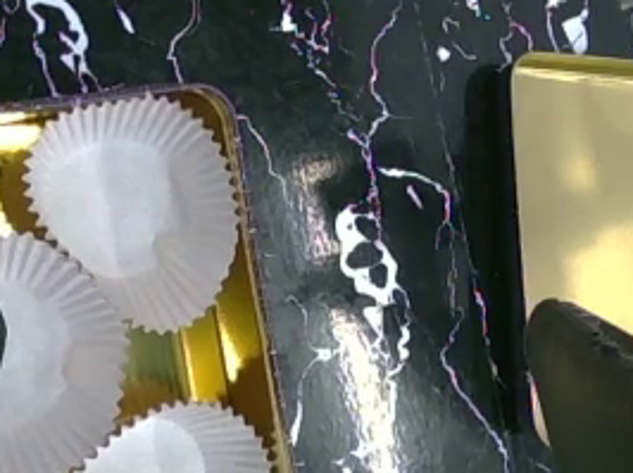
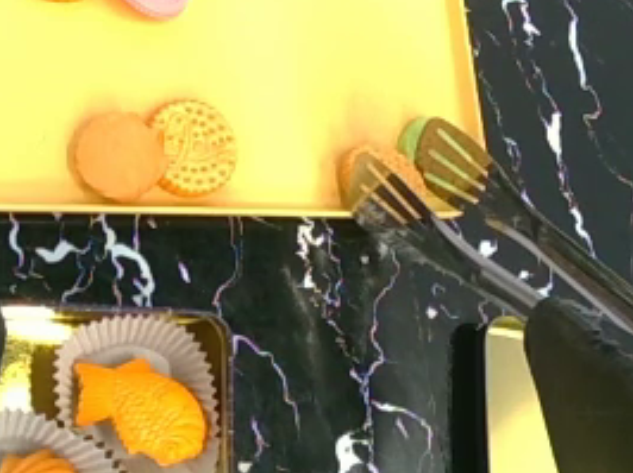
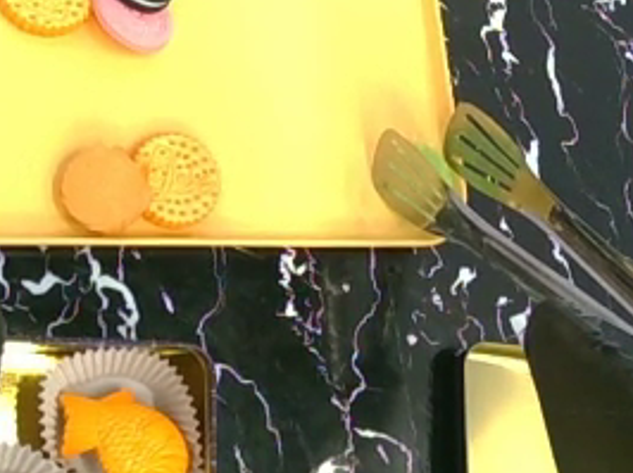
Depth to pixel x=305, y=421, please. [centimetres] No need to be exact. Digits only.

47

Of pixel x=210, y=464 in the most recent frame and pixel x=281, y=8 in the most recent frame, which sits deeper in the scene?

pixel x=281, y=8 in the most recent frame

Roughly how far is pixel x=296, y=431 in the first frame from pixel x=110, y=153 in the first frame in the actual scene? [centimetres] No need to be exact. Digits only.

14

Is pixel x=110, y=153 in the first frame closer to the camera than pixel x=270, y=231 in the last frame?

Yes

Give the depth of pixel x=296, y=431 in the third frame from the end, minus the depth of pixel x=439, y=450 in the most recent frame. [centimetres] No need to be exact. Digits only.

-14

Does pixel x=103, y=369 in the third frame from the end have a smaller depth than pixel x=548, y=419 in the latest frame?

No

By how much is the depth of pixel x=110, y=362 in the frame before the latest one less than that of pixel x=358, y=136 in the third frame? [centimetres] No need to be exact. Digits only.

13

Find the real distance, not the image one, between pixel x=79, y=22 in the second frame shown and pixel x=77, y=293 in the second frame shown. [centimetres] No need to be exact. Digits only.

13

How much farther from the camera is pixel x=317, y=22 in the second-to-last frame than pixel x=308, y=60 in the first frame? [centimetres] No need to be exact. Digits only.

14

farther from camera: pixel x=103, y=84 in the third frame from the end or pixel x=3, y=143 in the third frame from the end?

pixel x=103, y=84 in the third frame from the end

